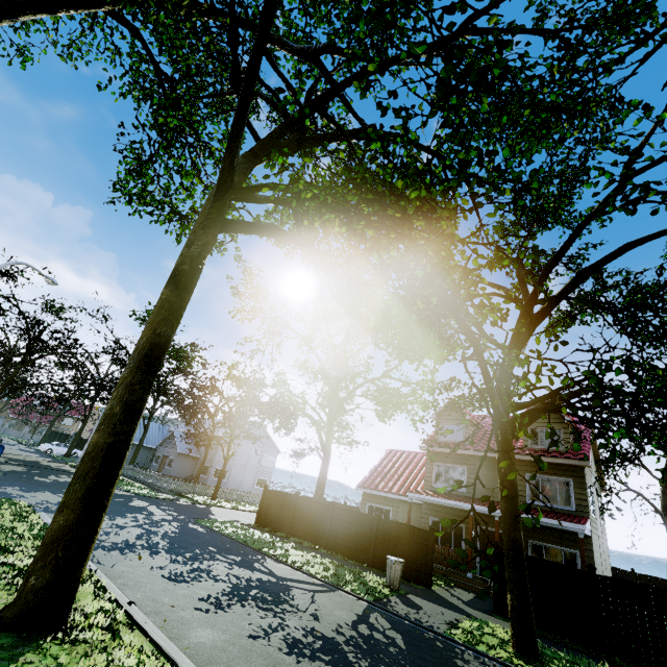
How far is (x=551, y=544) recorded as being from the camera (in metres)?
15.4

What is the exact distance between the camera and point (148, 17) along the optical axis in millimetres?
7980

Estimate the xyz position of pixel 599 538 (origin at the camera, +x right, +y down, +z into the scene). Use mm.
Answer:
(13598, 10458, 17031)

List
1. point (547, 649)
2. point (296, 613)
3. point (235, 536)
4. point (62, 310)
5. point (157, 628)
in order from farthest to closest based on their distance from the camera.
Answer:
point (62, 310), point (235, 536), point (547, 649), point (296, 613), point (157, 628)

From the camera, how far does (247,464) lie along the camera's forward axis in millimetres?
45656

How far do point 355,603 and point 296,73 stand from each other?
2275 centimetres

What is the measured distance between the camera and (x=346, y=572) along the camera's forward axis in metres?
12.5

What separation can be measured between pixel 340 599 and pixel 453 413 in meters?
13.7

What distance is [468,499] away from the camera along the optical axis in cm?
1738

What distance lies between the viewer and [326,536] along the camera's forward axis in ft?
56.5

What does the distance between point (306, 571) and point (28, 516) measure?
9.60 m

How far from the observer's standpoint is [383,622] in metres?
8.80

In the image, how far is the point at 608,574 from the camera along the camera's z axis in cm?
1777

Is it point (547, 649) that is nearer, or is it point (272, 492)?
point (547, 649)

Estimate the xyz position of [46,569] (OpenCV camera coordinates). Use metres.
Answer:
(-4.40, 3.61, 5.11)

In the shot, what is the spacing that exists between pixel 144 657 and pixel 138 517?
12.4 metres

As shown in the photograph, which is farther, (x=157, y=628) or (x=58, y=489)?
(x=58, y=489)

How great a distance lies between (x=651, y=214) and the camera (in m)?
6.33

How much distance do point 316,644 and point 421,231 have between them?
8706mm

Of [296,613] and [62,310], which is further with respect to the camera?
[62,310]

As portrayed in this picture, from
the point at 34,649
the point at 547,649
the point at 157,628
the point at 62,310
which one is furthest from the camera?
the point at 62,310

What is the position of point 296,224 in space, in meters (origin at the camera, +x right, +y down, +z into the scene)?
(-1.06, -3.12, 9.54)

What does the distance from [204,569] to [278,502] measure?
1102 cm
